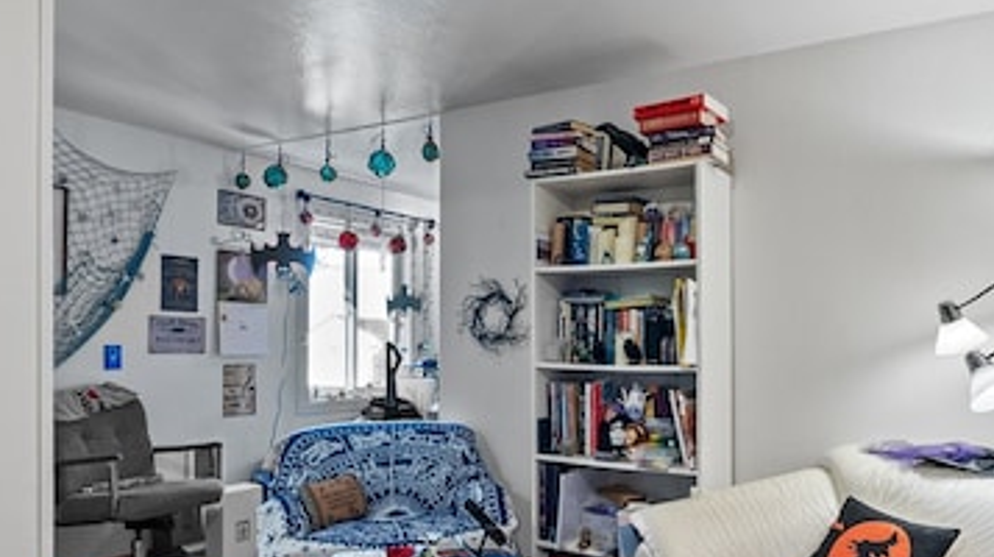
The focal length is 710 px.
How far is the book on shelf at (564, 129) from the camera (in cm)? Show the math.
Edge pixels: (532, 128), (600, 128)
Real size ≈ 26.8 cm
Size in the image = 600 - 532 = 68 px
Distance = focal length * real size / size in the image = 710 * 26.8 / 68 = 279.8 cm
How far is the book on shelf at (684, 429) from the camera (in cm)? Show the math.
Edge pixels: (679, 389), (694, 468)
Real size ≈ 30.2 cm
Size in the image = sqrt((694 - 679)^2 + (468 - 389)^2) = 80 px
Distance = focal length * real size / size in the image = 710 * 30.2 / 80 = 268.0 cm
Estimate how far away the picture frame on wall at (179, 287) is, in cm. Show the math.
Edge pixels: (180, 255), (180, 313)
Real size ≈ 31.8 cm
Size in the image = 313 - 255 = 58 px
Distance = focal length * real size / size in the image = 710 * 31.8 / 58 = 389.3 cm
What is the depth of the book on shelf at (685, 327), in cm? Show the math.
Edge pixels: (684, 277), (686, 367)
Real size ≈ 32.5 cm
Size in the image = sqrt((686 - 684)^2 + (367 - 277)^2) = 90 px
Distance = focal length * real size / size in the image = 710 * 32.5 / 90 = 256.4 cm
